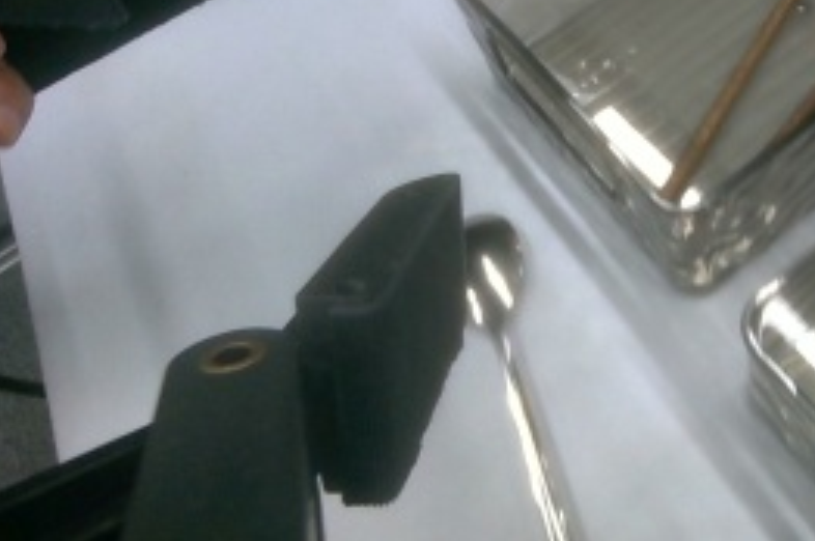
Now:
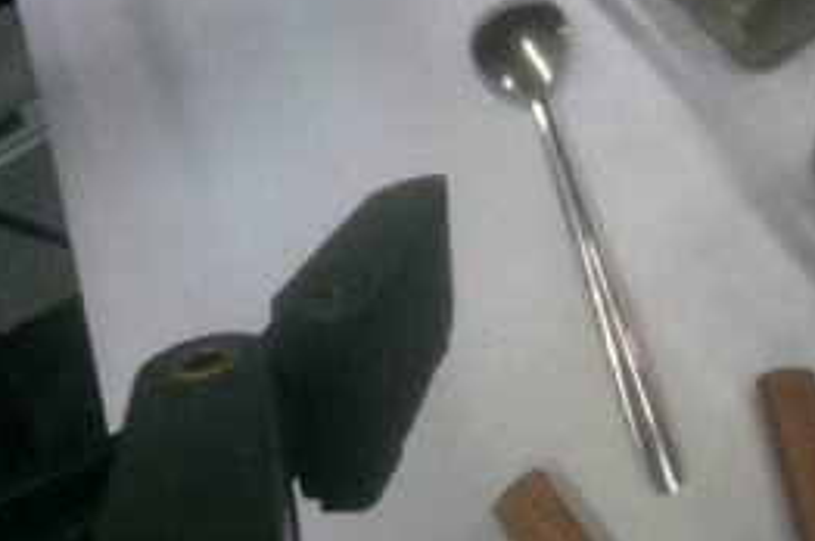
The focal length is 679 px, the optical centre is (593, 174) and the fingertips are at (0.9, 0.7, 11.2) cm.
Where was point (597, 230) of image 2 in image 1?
[554, 465]
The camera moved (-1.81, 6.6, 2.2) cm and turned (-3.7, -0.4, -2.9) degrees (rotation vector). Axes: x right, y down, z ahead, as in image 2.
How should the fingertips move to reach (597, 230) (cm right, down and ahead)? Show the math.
Same point in image 1: (554, 465)
Lens distortion: small
Without the rotation = (554, 465) rotated by (3.7, 0.4, 2.9) degrees = (546, 412)
Shift in y = 412 - 230 = 182 px
Pixels from centre = 412 - 174 = 238 px
Depth = (focal length * move down - pixels from centre * move ahead) / shift = (679 * 6.6 - 238 * 2.2) / 182 = (4481.4 - 523.6) / 182 = 3957.8 / 182 = 21.7 cm
Right of the camera = (x - centre x) * depth / focal length = (597 - 593) * 21.7 / 679 = 0.1 cm
Down from the camera = (y - centre y) * depth / focal length = (230 - 174) * 21.7 / 679 = 1.8 cm
From the fingertips = (right, down, depth) - fingertips = (0.1, 1.8, 21.7) - (0.9, 0.7, 11.2) = (-0.8, 1.1, 10.5) cm
Between the fingers? no
